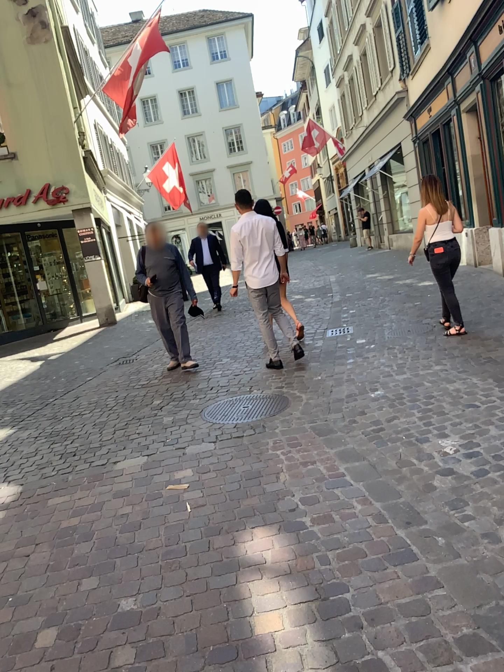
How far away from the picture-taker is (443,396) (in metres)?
3.90

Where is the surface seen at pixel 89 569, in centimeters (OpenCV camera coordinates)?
(-72, 104, 249)

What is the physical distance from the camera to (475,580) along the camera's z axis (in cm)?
204

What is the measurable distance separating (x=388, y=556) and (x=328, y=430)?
1.51 metres

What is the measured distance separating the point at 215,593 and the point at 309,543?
472mm

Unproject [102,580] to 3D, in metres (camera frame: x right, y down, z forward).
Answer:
(-0.64, 1.04, 2.39)

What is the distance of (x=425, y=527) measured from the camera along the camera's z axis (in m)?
2.42

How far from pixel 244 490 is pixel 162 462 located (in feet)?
2.59

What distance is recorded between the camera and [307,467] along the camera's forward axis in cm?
321

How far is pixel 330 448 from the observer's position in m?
3.43

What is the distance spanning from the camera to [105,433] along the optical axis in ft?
14.4

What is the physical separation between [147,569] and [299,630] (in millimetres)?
795

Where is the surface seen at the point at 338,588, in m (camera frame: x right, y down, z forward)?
(0.32, 0.95, 2.10)

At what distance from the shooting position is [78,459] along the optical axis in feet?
12.9

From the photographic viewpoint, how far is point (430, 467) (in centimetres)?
295

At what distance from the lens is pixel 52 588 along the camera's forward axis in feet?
7.86
